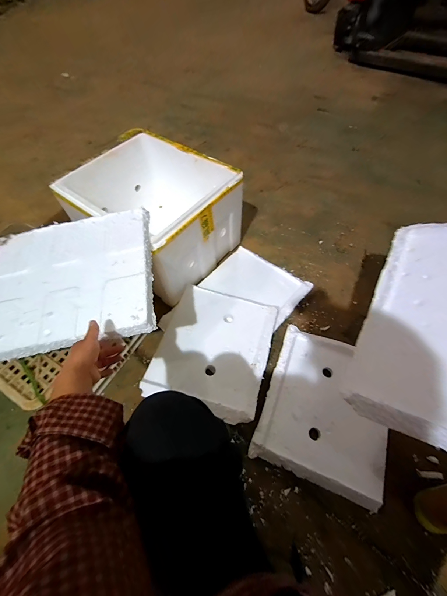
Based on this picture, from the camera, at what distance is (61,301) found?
1.891 feet

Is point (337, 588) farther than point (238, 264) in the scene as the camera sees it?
No

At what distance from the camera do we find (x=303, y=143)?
1.502 metres

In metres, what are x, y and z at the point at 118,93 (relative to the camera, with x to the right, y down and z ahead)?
(-0.753, -1.474, 1.878)

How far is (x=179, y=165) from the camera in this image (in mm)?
1108

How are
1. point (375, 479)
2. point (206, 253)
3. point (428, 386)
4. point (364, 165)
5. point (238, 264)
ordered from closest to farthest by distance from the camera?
point (428, 386) → point (375, 479) → point (206, 253) → point (238, 264) → point (364, 165)

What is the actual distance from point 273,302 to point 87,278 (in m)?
0.559

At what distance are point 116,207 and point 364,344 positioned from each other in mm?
952

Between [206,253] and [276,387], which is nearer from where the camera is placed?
[276,387]

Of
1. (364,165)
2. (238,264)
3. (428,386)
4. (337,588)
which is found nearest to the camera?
(428,386)

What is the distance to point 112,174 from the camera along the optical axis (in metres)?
0.942

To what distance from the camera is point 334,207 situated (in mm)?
1214

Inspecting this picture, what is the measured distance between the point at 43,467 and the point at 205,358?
0.498m

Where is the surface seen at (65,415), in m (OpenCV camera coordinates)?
(-0.193, 0.143, 0.318)

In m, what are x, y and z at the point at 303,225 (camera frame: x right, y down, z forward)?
(0.354, -0.318, 1.149)

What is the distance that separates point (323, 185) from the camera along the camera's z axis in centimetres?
129.3

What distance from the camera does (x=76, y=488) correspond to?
9.63 inches

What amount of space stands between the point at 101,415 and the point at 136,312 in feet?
0.809

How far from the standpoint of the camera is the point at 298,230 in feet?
3.608

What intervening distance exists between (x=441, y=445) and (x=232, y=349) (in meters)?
0.477

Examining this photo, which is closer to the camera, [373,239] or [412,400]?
[412,400]

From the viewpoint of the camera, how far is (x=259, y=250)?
1047 mm

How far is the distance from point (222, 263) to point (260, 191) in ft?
1.658
